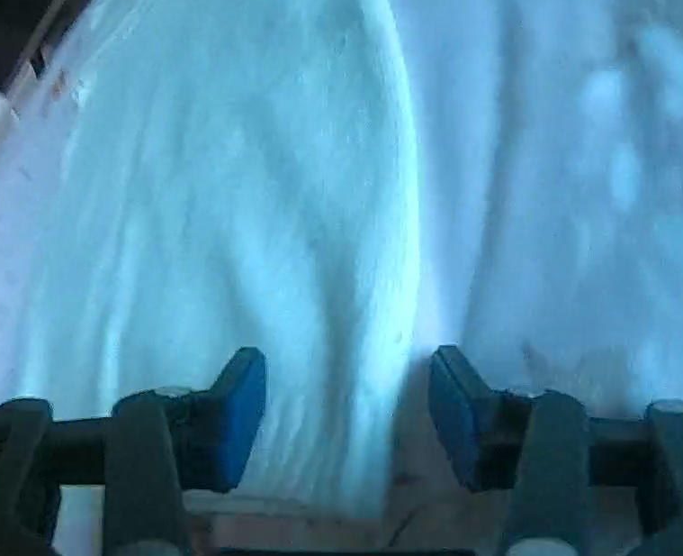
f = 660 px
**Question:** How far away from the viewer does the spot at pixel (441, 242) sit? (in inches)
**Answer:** 6.8 in

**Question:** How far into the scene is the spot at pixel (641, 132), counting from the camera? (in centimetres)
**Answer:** 13.7 cm

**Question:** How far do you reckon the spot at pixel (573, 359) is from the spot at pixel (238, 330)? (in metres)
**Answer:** 0.114 m

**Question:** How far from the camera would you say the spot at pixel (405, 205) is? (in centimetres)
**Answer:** 18.4 cm

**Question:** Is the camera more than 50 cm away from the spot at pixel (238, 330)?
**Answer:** nope

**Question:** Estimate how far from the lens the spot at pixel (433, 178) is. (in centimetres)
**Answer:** 18.1 cm

